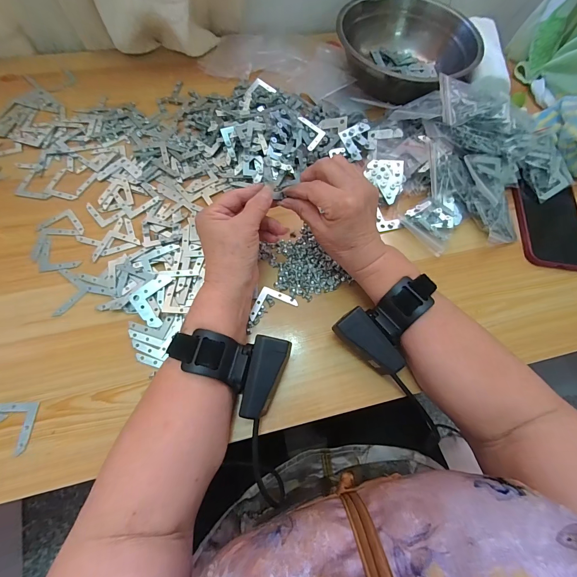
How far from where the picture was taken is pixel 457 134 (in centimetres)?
37.3

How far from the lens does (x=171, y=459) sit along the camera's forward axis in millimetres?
232

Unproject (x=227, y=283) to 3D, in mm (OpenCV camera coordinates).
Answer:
(-53, -5, 271)

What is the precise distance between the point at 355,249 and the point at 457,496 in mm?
192

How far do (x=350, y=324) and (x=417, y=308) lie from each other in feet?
0.21

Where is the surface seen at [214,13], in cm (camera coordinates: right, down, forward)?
(-12.2, -45.9, 49.8)

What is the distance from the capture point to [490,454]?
26.7cm

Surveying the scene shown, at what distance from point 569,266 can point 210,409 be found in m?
0.44

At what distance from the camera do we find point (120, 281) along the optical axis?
1.113ft

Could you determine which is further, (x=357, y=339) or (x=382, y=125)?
(x=382, y=125)

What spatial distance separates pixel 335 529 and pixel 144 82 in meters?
0.60

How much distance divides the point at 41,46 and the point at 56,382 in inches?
22.10

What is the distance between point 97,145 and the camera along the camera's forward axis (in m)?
0.42

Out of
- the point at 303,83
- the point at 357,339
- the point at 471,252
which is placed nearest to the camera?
the point at 357,339

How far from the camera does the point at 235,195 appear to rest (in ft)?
0.97

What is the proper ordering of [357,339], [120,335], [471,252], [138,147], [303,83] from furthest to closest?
[303,83], [138,147], [471,252], [120,335], [357,339]

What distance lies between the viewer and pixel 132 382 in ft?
1.02

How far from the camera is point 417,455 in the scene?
0.44 meters

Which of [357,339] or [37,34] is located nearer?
[357,339]

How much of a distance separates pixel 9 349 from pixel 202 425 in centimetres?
22.6

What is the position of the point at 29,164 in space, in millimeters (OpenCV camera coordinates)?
(-339, -163, 409)

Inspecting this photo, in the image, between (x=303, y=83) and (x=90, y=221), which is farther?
(x=303, y=83)

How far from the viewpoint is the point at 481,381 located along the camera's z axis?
0.26 meters
